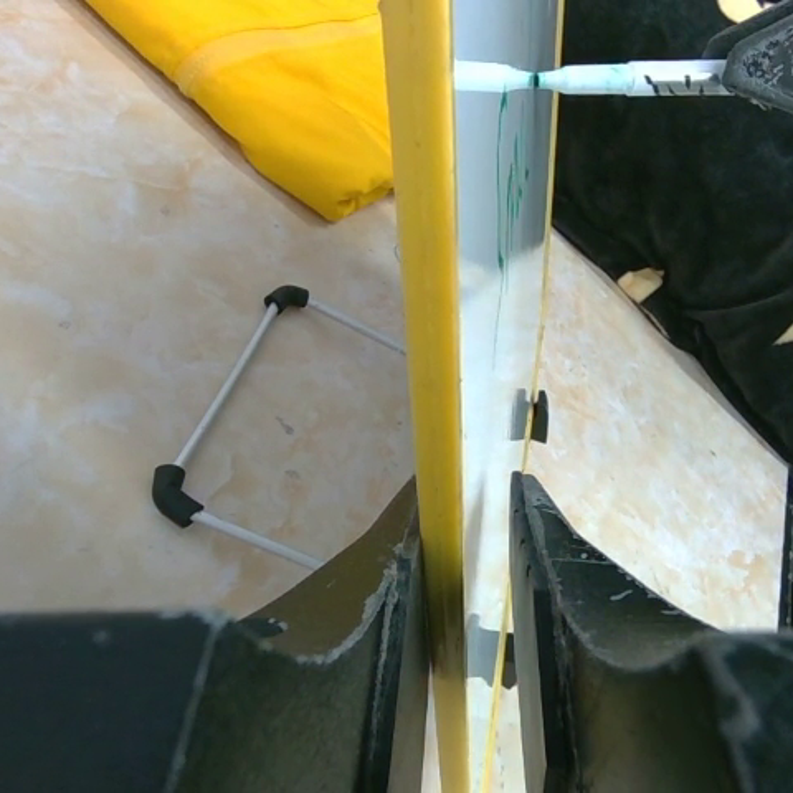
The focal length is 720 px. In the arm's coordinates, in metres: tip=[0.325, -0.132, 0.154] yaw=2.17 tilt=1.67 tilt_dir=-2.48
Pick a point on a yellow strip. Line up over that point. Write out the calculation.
Yellow strip: at (436, 483)
Spot straight below the gripper: (234, 732)
Offset right in the picture: about -0.024 m (measured in the arm's xy plane; from this camera angle, the point appears right of the landing spot)
Offset up in the picture: about -0.030 m (measured in the arm's xy plane; from this camera angle, the point appears above the landing spot)
Picture right, in the arm's axes = (cos(yaw), sin(yaw)) = (cos(2.17), sin(2.17)) = (-0.564, 0.826)
Picture up, in the arm's axes = (-sin(yaw), cos(yaw)) = (-0.826, -0.564)
Move = offset right * picture right + offset up * picture up = -0.024 * (-0.564, 0.826) + (-0.030) * (-0.826, -0.564) = (0.038, -0.003) m
New position = tip + move = (0.325, -0.132) + (0.038, -0.003) = (0.363, -0.135) m
Distance to move = sqrt(0.038^2 + (-0.003)^2) = 0.038 m
Lined up to begin with (within 0.02 m)? 0.038 >= 0.02, so no
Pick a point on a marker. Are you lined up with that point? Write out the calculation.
Marker: at (646, 78)
Spot straight below the gripper: (234, 732)
Offset right in the picture: about 0.024 m
Offset up in the picture: about 0.130 m
Picture right, in the arm's axes = (cos(yaw), sin(yaw)) = (cos(2.17), sin(2.17)) = (-0.564, 0.826)
Picture up, in the arm's axes = (-sin(yaw), cos(yaw)) = (-0.826, -0.564)
Move = offset right * picture right + offset up * picture up = 0.024 * (-0.564, 0.826) + 0.130 * (-0.826, -0.564) = (-0.121, -0.053) m
New position = tip + move = (0.325, -0.132) + (-0.121, -0.053) = (0.204, -0.185) m
Distance to move = sqrt((-0.121)^2 + (-0.053)^2) = 0.132 m
Lined up (within 0.02 m)? 0.132 >= 0.02, so no
